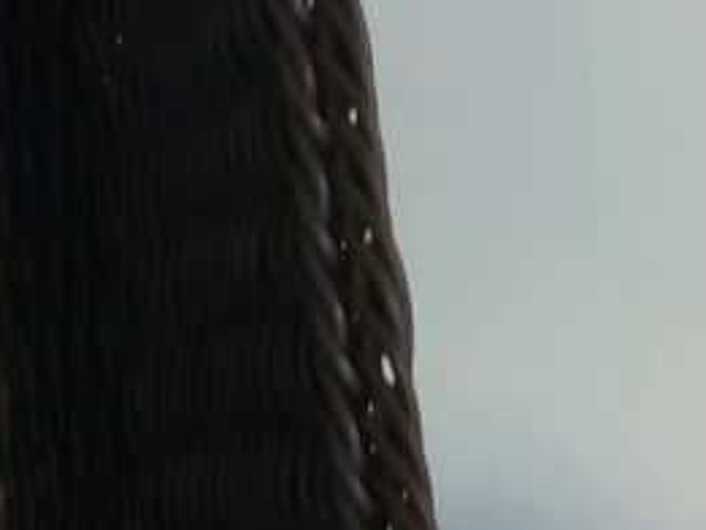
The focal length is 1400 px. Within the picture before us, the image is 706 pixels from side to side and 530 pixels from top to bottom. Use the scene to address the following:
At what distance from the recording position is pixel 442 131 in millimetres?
298

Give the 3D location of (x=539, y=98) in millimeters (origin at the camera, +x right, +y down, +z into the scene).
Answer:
(41, -37, 307)

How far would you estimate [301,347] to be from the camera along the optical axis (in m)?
0.219

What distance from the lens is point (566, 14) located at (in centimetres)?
30.9

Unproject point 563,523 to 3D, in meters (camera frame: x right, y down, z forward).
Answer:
(0.046, 0.056, 0.306)

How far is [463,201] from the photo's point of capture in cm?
30.0

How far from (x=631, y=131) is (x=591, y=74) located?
0.054 ft

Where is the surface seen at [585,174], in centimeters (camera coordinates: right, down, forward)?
(5.2, -2.0, 31.1)

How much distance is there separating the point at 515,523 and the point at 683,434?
0.048 meters

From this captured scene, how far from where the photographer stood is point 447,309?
0.297m

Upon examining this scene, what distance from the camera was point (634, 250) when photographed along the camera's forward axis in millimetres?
316

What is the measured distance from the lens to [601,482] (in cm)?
31.1

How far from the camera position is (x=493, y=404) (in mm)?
301

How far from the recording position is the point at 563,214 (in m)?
0.309
